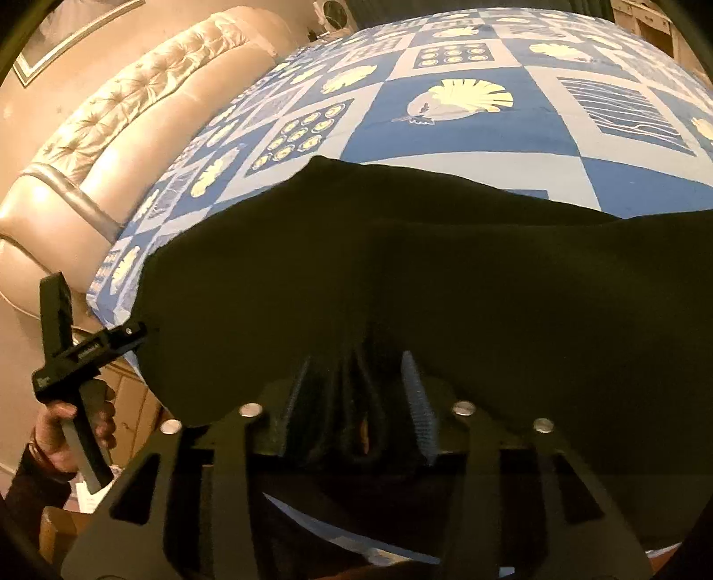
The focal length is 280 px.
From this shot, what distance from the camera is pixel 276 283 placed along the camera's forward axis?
0.179 metres

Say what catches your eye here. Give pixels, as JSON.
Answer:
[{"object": "tufted headboard", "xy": [134, 121]}]

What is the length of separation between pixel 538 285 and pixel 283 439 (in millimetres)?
124

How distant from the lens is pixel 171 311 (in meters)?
0.216

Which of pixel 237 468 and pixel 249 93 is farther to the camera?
pixel 249 93

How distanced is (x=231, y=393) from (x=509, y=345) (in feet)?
0.526

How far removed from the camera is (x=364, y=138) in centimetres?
26.5

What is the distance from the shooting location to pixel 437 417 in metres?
0.072

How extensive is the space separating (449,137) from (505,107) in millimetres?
85

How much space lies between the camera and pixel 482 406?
0.102 metres

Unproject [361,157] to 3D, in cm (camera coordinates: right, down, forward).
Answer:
(0.3, -12.6, 24.6)

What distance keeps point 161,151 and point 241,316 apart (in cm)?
102.8

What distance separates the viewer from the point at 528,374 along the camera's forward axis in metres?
0.099

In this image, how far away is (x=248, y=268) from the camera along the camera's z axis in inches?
7.78

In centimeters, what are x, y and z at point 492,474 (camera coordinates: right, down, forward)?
(3.1, 4.3, 4.7)

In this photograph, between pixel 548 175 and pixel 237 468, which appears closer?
pixel 237 468

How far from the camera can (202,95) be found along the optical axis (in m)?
0.831
